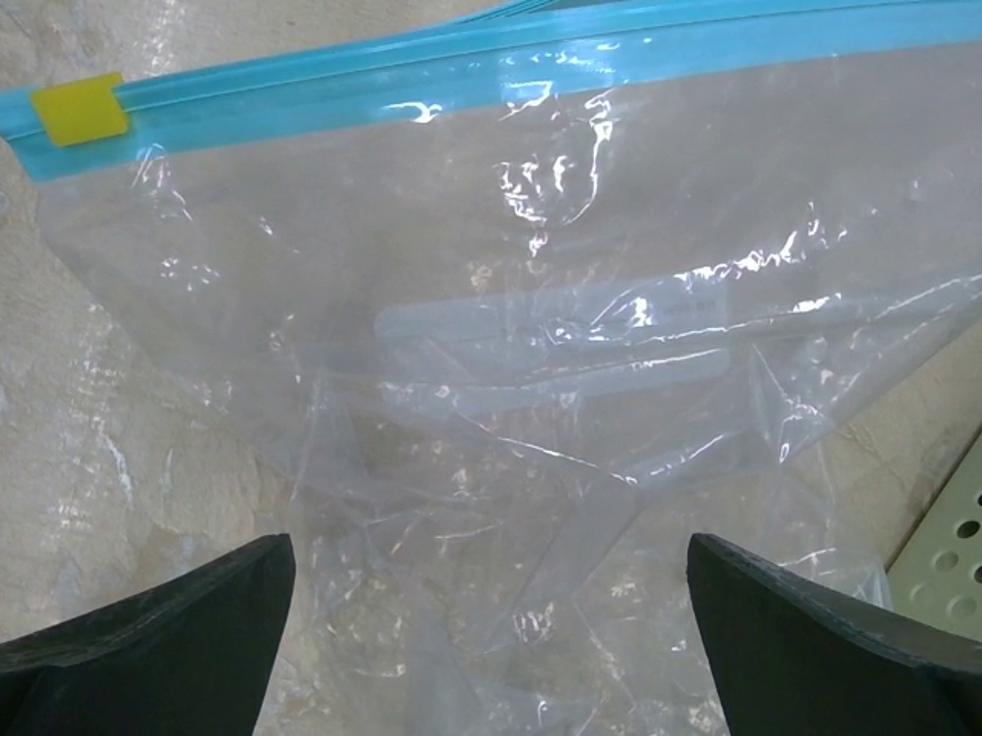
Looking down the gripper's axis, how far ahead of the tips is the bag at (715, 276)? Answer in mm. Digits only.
37
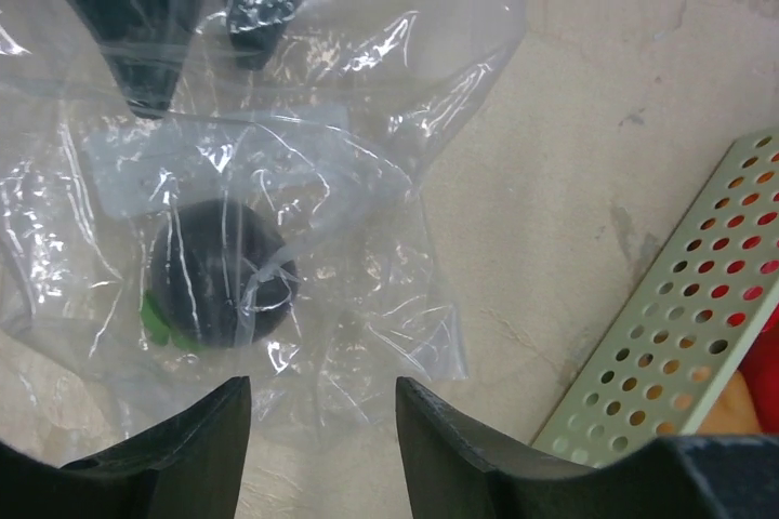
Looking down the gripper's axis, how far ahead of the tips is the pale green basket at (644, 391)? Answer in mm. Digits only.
40
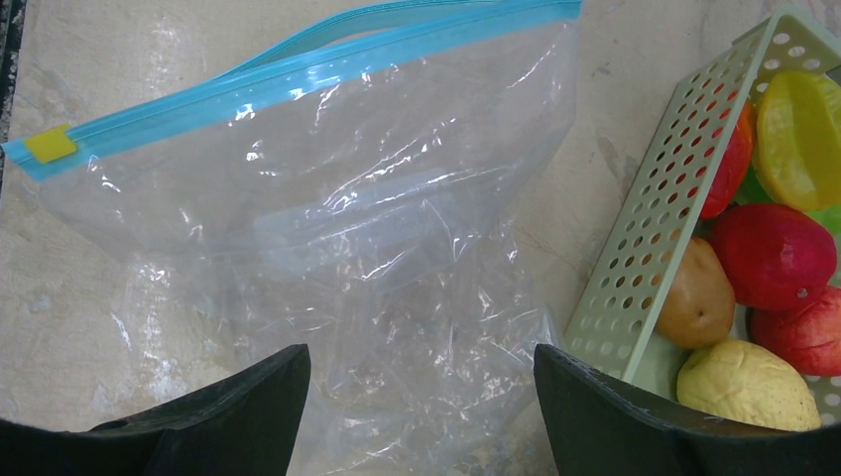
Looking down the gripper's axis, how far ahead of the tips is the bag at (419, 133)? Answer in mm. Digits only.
87
